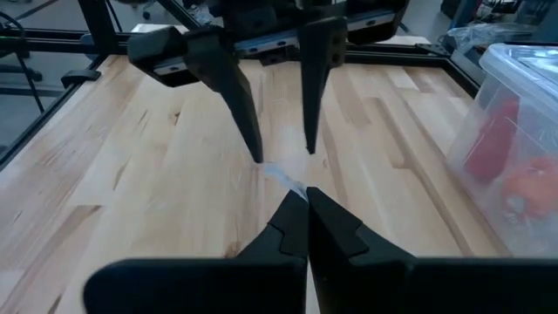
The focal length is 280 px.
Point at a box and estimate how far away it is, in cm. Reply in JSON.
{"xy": [502, 155], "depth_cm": 31.2}
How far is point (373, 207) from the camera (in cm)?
33.4
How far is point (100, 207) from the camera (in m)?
0.310
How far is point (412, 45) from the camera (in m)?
0.672
